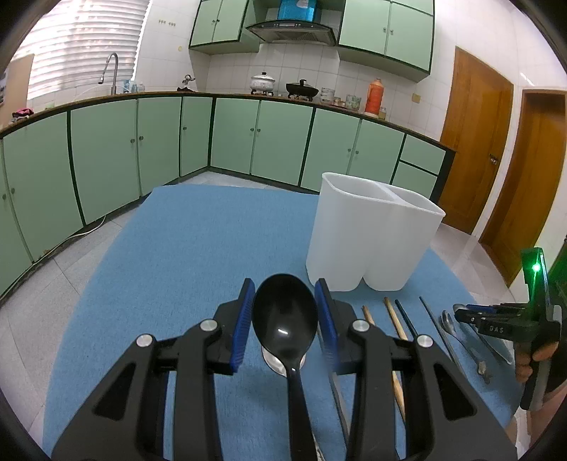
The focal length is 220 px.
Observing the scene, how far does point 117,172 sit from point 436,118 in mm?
2741

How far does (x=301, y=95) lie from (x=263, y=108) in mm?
386

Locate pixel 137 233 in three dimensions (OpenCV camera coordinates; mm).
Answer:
(-220, 1, 271)

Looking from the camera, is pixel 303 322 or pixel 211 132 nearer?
pixel 303 322

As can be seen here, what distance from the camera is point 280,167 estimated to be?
1.832 m

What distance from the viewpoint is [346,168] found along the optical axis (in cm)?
165.0

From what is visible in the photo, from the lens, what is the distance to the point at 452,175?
5.854 feet

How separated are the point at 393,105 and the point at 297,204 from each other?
202.8 cm

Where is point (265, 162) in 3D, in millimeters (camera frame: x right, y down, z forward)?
(-171, -623, 1852)

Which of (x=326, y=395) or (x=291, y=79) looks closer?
(x=326, y=395)

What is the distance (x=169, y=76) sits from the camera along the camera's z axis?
59.99 inches

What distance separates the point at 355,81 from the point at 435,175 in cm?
119.5

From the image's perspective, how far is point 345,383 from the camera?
0.496 ft

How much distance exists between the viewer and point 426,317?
0.740ft

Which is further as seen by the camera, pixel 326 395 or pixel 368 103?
pixel 368 103

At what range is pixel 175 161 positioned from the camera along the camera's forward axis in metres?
1.543

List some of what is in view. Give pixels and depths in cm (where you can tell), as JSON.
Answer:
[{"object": "black spoon", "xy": [283, 319], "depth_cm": 10.1}, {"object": "white two-compartment holder", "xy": [372, 233], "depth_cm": 20.9}, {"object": "steel spoon", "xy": [274, 361]}]

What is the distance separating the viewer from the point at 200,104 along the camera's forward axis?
154.7 cm
